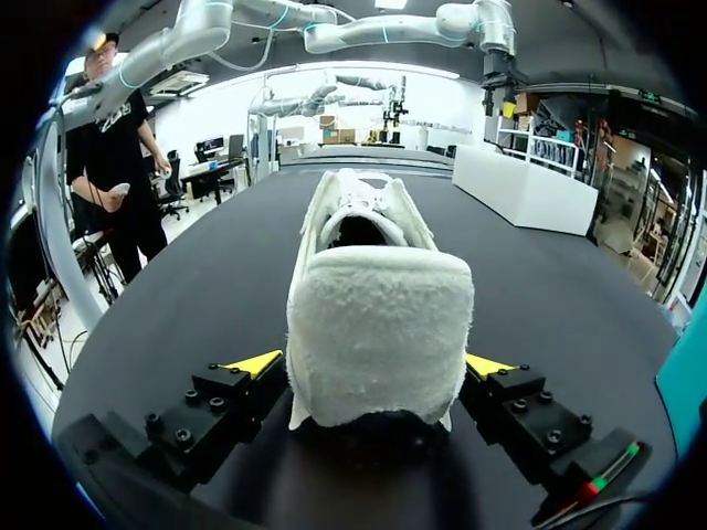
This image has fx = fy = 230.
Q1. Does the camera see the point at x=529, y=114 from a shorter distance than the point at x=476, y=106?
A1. Yes.

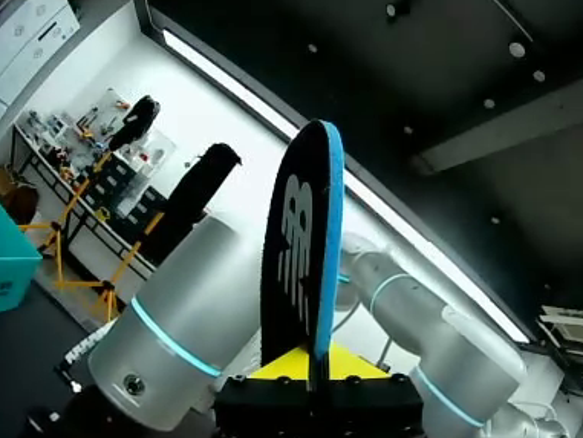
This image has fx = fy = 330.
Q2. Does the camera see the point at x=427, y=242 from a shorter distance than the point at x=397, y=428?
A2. No.

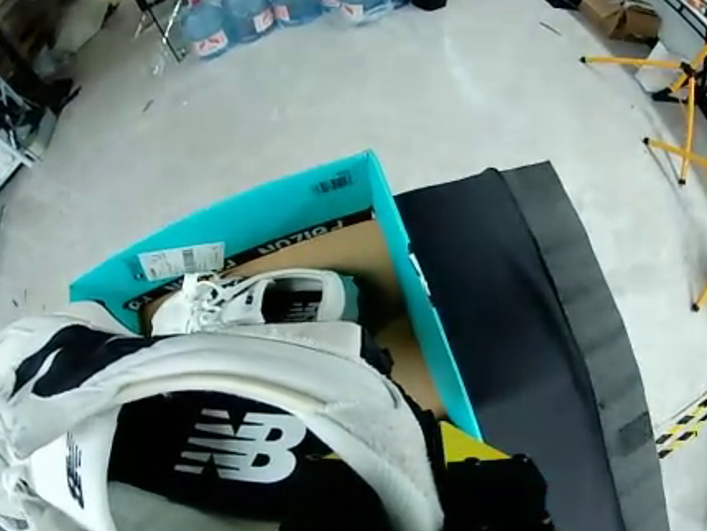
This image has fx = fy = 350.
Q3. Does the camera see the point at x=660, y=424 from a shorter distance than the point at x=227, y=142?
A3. Yes.

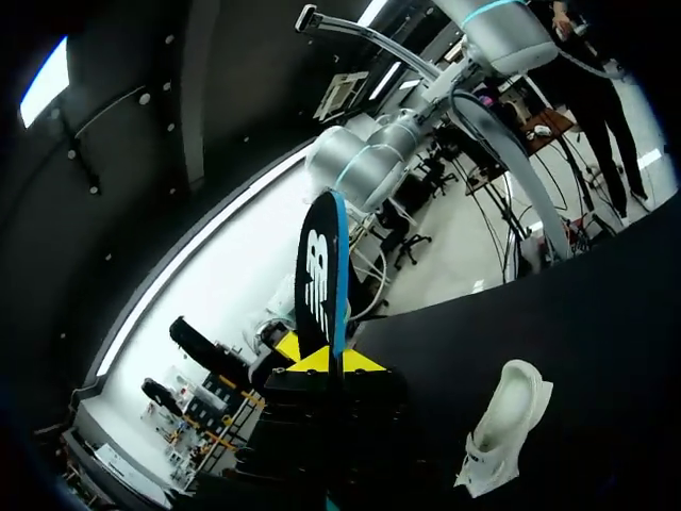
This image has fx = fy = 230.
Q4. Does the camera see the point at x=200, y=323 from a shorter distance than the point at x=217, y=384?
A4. No.

